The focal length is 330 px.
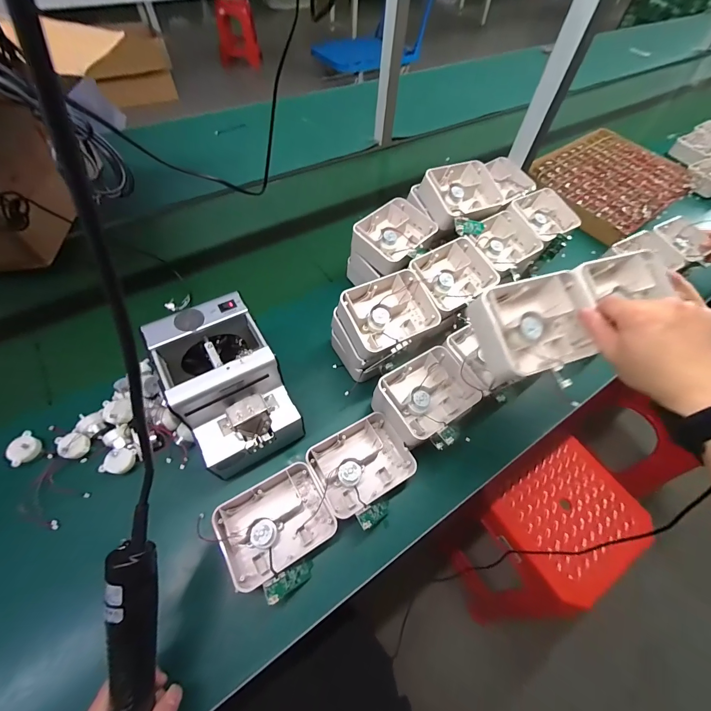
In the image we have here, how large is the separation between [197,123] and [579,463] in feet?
4.203

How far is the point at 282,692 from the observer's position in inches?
16.20

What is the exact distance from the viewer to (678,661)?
803 mm

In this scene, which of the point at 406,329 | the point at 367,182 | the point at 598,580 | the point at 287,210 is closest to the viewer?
the point at 406,329

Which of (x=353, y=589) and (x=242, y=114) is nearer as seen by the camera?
(x=353, y=589)

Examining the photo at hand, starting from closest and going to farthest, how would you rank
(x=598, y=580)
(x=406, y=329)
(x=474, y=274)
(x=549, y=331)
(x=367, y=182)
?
1. (x=549, y=331)
2. (x=406, y=329)
3. (x=474, y=274)
4. (x=598, y=580)
5. (x=367, y=182)

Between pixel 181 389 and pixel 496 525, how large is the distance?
0.669 m

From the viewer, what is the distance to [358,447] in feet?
1.578

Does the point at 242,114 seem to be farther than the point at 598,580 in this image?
Yes

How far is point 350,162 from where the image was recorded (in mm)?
917

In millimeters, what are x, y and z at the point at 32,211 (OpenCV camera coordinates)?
(-545, -243, 553)

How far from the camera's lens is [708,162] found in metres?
0.884

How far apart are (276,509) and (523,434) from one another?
384mm

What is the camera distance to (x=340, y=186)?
92.4 centimetres

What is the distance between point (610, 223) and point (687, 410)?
0.662m

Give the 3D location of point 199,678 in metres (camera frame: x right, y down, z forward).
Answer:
(-0.171, 0.353, 0.359)

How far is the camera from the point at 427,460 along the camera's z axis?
0.483 m

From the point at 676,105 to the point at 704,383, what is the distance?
2378 millimetres

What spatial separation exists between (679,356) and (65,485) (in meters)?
0.687

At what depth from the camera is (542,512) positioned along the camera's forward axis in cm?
69.1

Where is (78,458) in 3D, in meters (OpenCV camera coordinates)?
(-0.365, 0.136, 0.432)

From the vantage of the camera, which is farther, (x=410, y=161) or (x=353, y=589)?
(x=410, y=161)

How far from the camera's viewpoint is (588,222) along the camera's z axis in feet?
2.517
